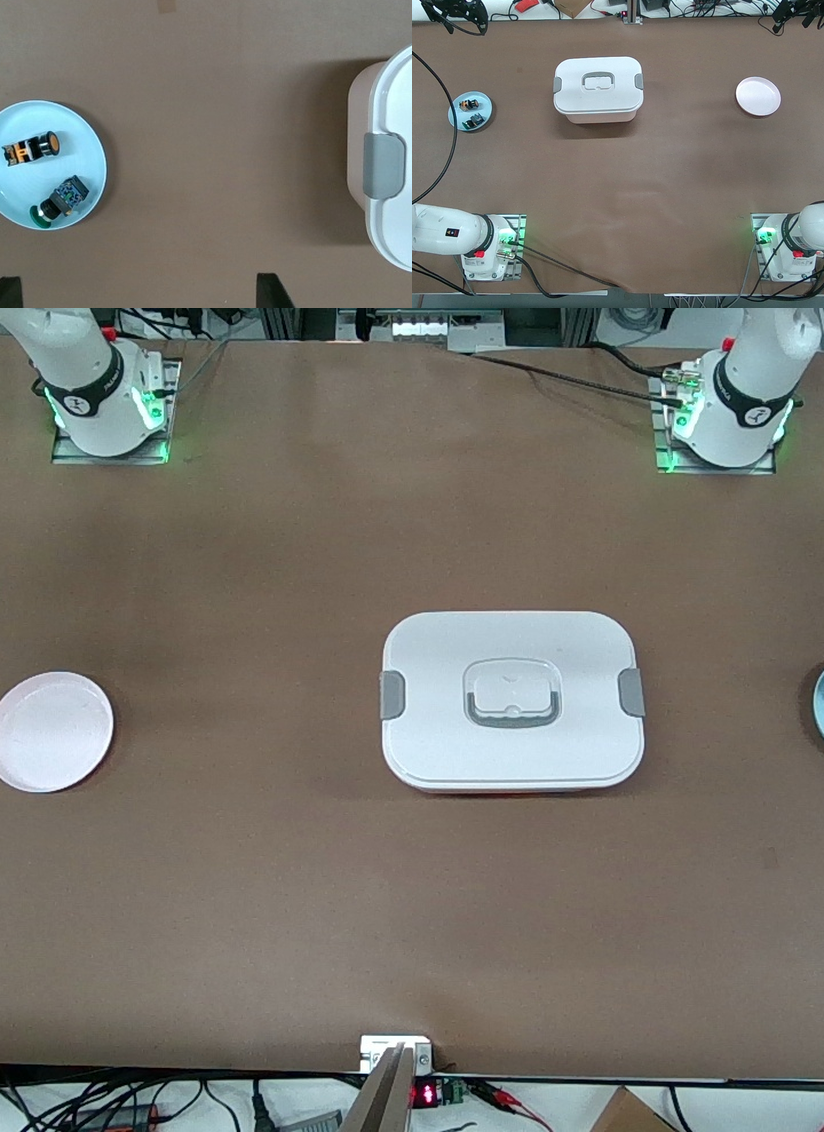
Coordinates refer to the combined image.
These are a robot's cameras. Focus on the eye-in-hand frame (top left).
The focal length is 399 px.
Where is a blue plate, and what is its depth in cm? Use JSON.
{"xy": [2, 185], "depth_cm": 57.3}
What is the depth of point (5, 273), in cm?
60.1
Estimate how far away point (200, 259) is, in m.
0.573
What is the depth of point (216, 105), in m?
0.534
